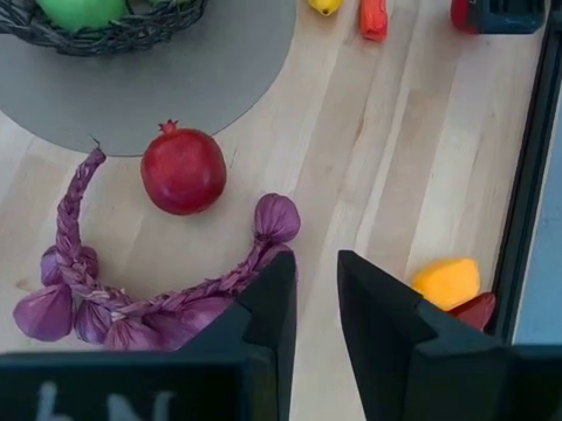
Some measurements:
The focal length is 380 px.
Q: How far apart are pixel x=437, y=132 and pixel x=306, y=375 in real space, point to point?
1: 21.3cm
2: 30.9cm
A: 2
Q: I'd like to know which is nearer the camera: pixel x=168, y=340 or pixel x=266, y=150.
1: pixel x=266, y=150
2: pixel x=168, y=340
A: 2
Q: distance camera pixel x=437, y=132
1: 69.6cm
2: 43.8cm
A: 2
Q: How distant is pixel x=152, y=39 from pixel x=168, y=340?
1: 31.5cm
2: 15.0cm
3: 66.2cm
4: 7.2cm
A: 1
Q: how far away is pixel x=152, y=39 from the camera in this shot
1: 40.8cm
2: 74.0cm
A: 1
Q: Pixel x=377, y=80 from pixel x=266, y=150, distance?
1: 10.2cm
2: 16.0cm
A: 2
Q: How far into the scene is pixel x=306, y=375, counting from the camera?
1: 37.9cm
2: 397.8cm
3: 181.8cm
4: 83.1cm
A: 1
